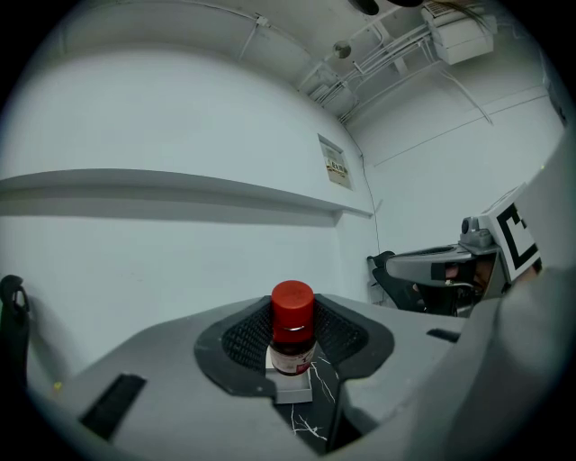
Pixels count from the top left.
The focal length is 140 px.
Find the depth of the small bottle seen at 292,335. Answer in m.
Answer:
0.096 m, roughly.
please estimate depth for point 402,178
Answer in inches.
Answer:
Approximately 51.9 in.
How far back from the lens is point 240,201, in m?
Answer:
Estimated at 0.764 m.
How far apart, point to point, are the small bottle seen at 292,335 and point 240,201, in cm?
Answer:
I get 76.9 cm.
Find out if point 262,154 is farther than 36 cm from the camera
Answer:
yes
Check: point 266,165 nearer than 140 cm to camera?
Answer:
yes
